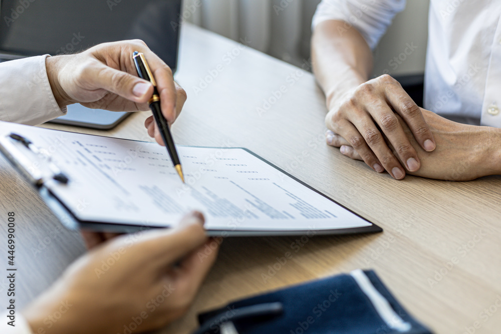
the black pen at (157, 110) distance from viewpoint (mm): 510
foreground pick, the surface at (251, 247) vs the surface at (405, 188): surface at (251, 247)
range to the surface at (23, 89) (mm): 578
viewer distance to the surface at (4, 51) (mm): 699
